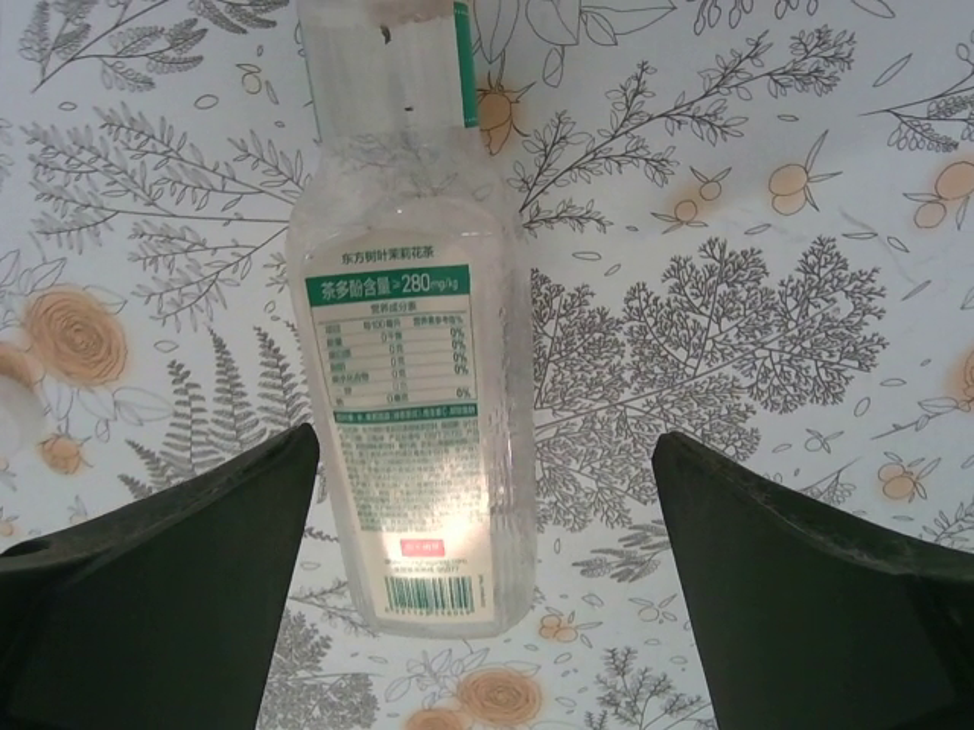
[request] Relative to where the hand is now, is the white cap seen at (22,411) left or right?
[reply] left
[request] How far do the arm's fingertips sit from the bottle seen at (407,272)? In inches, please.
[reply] 1.8 in
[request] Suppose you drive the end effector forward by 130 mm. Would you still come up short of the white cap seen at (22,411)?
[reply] no
